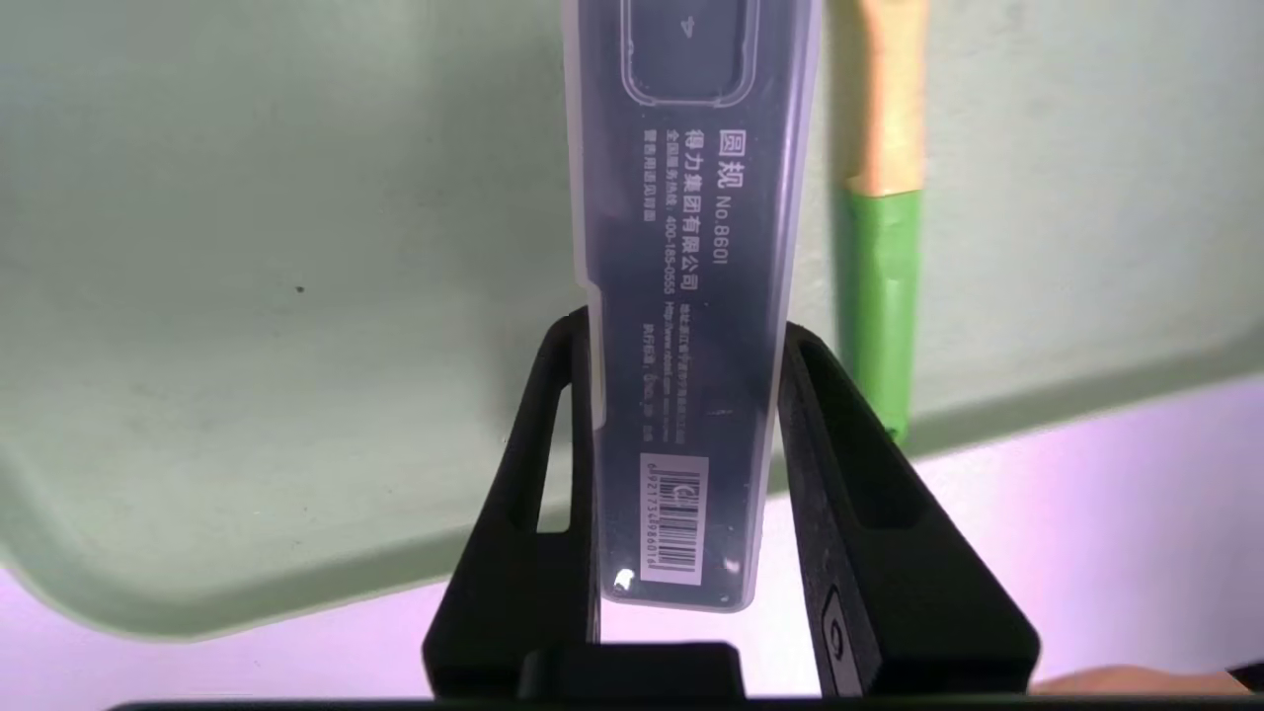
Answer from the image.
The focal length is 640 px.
Prompt: Would panning the wrist camera slightly right bring the pale green plastic tray at x=287, y=279 nearer the image centre? Format: JSON
Response: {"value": "no"}

Prompt: Cropping away the half of the image with the part of the pale green plastic tray at x=287, y=279, which half would be kept, left or right? Format: JSON
Response: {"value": "right"}

